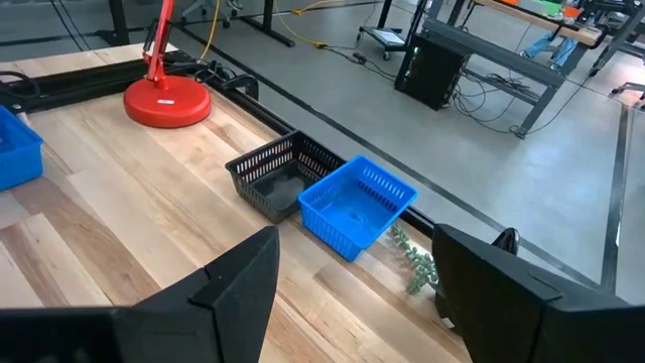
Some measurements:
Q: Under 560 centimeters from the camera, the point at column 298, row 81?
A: yes
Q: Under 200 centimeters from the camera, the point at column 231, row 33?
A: no
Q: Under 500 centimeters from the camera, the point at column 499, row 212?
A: yes
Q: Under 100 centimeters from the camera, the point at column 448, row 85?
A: no
